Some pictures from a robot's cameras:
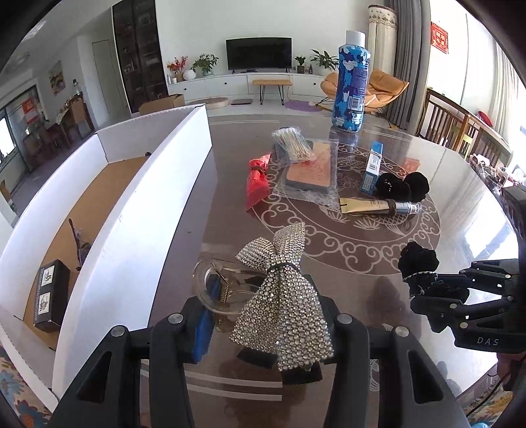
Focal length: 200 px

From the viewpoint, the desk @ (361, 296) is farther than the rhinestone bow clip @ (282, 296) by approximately 11.1 centimetres.
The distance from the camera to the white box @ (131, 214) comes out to 16.1 centimetres.
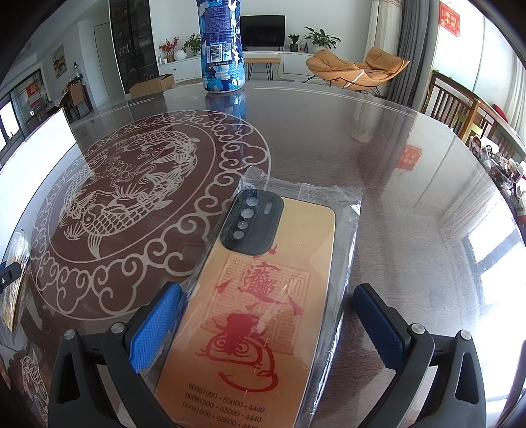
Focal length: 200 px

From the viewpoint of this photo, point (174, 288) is 9.9 centimetres away.
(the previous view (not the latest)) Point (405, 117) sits 172.7 centimetres from the camera.
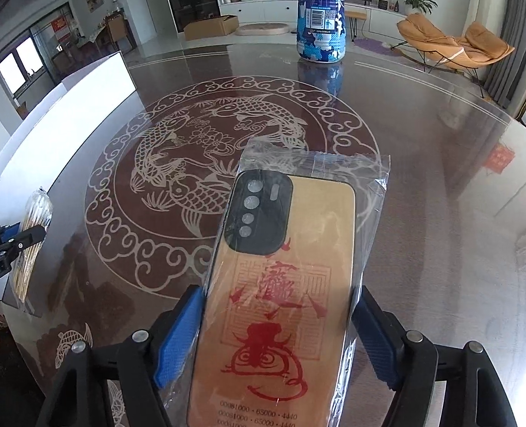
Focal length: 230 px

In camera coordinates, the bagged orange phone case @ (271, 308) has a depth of 10.3 centimetres.
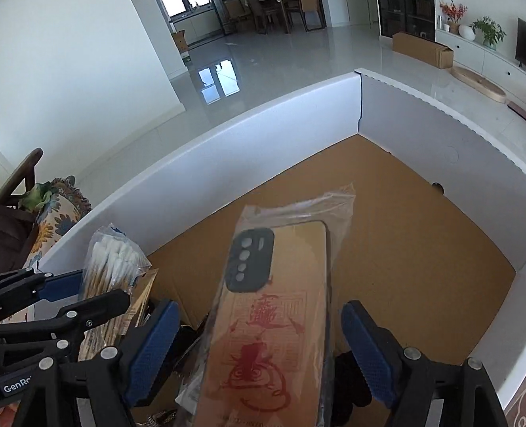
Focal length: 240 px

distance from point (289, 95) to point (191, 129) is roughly 153.5 centimetres
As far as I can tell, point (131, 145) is 172.4 centimetres from the camera.
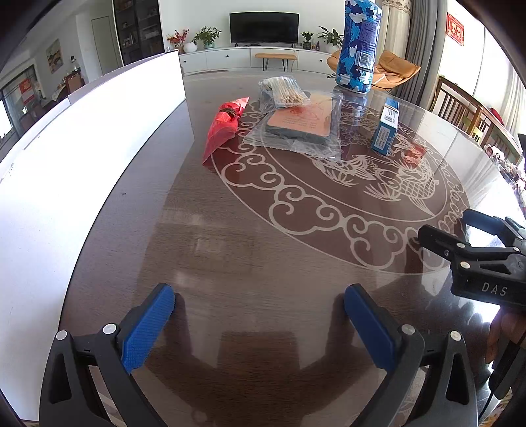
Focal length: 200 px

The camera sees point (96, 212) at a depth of 14.7 centimetres.
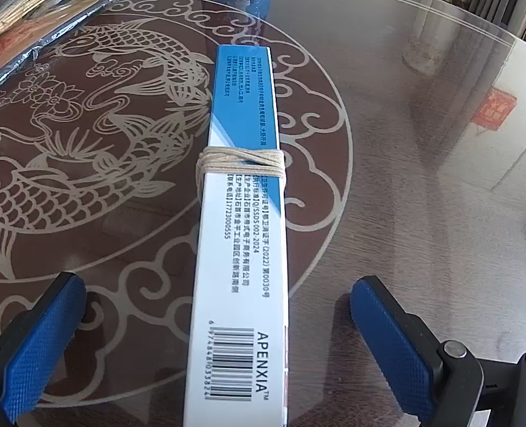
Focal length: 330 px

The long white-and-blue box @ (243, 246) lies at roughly 8.3 centimetres from the camera.
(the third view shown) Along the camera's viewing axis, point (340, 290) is 10.5 centimetres out.
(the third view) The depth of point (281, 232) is 12.0 centimetres.
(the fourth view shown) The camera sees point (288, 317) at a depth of 13.0 centimetres.
